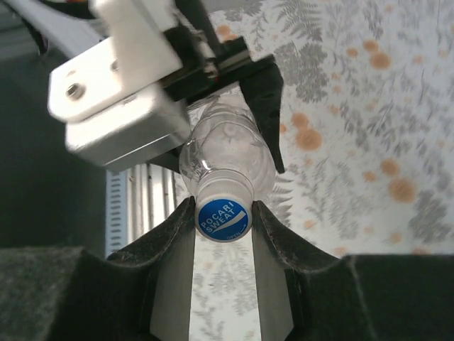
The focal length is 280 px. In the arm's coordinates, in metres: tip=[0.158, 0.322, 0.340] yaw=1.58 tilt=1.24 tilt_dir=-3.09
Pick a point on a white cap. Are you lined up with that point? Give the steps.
White cap: pixel (224, 197)
Spot straight below the gripper: (225, 205)
Gap right in the picture ~ 0.002 m
Gap up in the picture ~ 0.000 m
Picture right, in the arm's axes = (cos(yaw), sin(yaw)) = (cos(1.58), sin(1.58)) = (-0.009, 1.000)
Picture up, in the arm's axes = (-sin(yaw), cos(yaw)) = (-1.000, -0.009)
Move = gap right * picture right + gap up * picture up = 0.002 * (-0.009, 1.000) + 0.000 * (-1.000, -0.009) = (0.000, 0.002) m
Target = tip + move = (0.158, 0.322) + (0.000, 0.002) = (0.158, 0.324) m
Distance to move = sqrt(0.000**2 + 0.002**2) = 0.002 m
Lined up (within 0.02 m)? 0.002 < 0.02, so yes
